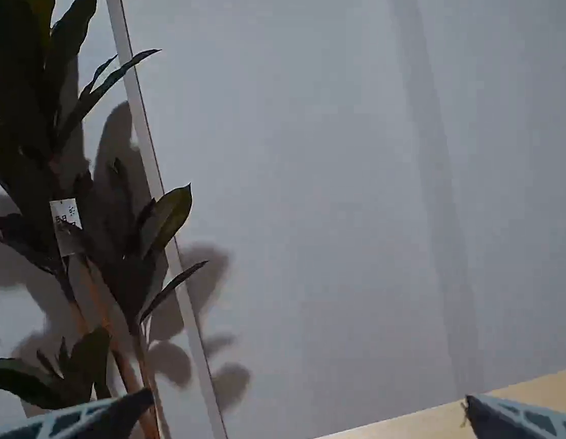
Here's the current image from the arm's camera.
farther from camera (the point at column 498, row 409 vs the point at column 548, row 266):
The point at column 548, row 266
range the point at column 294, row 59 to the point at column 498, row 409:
1.50 m
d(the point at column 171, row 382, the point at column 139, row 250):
0.38 m
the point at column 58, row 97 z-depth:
1.10 m
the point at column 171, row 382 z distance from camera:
1.32 m
